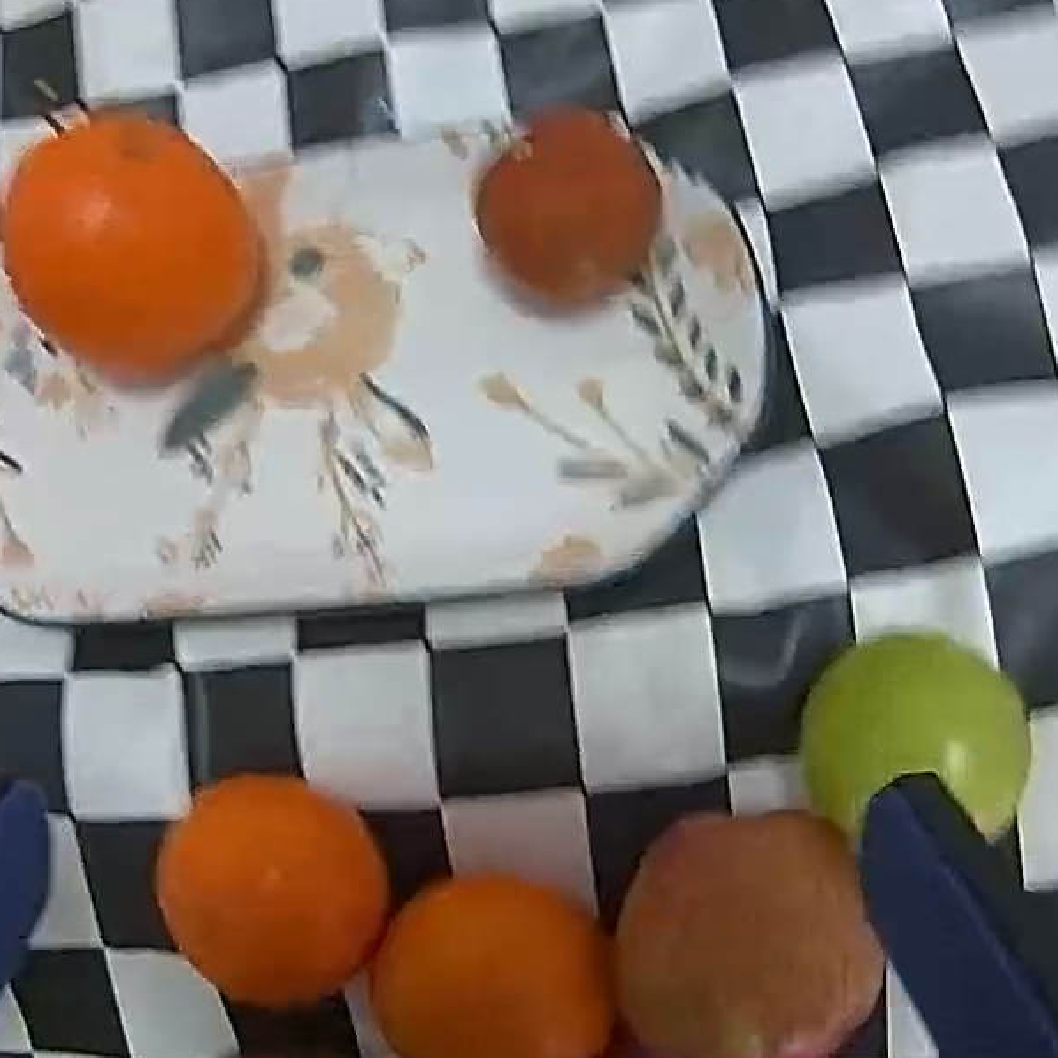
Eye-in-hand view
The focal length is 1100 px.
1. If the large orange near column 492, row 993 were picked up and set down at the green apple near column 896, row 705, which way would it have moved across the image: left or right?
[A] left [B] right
B
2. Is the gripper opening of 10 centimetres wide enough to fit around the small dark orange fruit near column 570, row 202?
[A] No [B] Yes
B
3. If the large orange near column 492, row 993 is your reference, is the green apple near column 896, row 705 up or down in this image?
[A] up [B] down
A
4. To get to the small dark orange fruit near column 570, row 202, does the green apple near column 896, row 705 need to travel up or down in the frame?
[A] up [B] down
A
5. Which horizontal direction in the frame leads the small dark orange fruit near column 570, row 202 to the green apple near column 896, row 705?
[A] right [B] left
A
